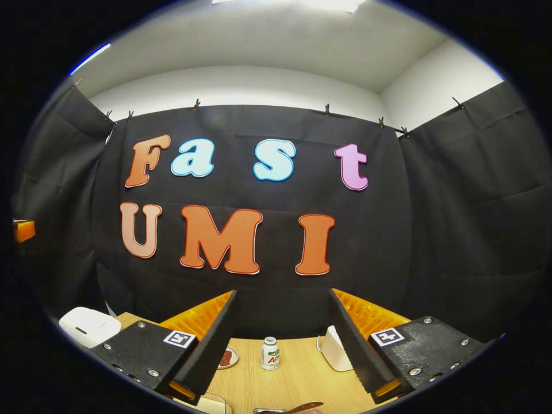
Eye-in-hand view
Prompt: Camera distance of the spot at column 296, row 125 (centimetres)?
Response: 91.0

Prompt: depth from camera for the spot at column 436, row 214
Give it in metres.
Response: 0.692

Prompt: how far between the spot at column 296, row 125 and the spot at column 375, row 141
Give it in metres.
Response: 0.496

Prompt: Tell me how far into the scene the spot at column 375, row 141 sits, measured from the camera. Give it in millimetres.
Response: 949

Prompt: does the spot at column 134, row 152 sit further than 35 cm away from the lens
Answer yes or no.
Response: yes

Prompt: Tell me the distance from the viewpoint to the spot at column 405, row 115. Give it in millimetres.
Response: 1288

